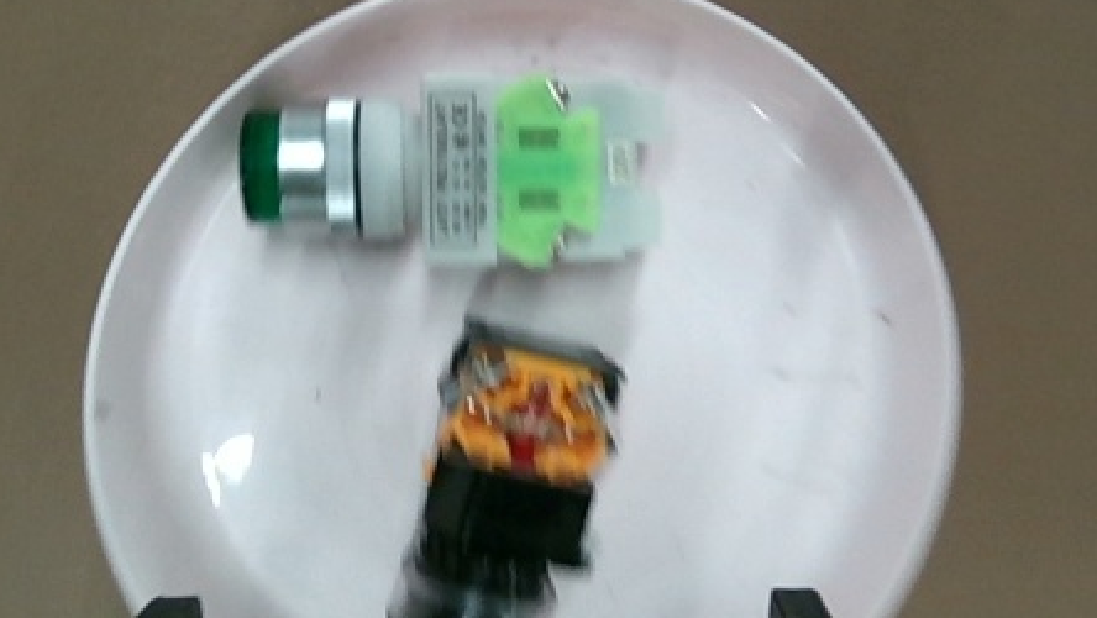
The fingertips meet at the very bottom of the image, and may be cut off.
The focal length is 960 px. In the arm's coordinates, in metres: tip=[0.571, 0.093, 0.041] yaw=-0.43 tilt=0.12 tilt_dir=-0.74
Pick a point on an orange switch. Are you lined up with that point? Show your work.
Orange switch: at (510, 490)
Where the gripper would land: (486, 543)
Gap right in the image ~ 0.005 m
Gap up in the image ~ 0.011 m
Image right, in the arm's axes = (cos(yaw), sin(yaw)) = (cos(-0.43), sin(-0.43)) = (0.909, -0.417)
Image up, in the arm's axes = (-sin(yaw), cos(yaw)) = (0.417, 0.909)
Move = gap right * image right + gap up * image up = 0.005 * (0.909, -0.417) + 0.011 * (0.417, 0.909) = (0.009, 0.008) m
Target = tip + move = (0.571, 0.093) + (0.009, 0.008) = (0.580, 0.101) m
Distance to move = sqrt(0.009**2 + 0.008**2) = 0.012 m
Lined up (within 0.02 m)? 0.012 < 0.02, so yes
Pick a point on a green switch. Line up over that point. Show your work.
Green switch: at (448, 169)
Where the gripper would land: (486, 543)
Gap right in the image ~ -0.005 m
Gap up in the image ~ 0.076 m
Image right, in the arm's axes = (cos(yaw), sin(yaw)) = (cos(-0.43), sin(-0.43)) = (0.909, -0.417)
Image up, in the arm's axes = (-sin(yaw), cos(yaw)) = (0.417, 0.909)
Move = gap right * image right + gap up * image up = -0.005 * (0.909, -0.417) + 0.076 * (0.417, 0.909) = (0.027, 0.071) m
Target = tip + move = (0.571, 0.093) + (0.027, 0.071) = (0.598, 0.164) m
Distance to move = sqrt(0.027**2 + 0.071**2) = 0.076 m
Lined up before the move (within 0.02 m)? 0.076 >= 0.02, so no
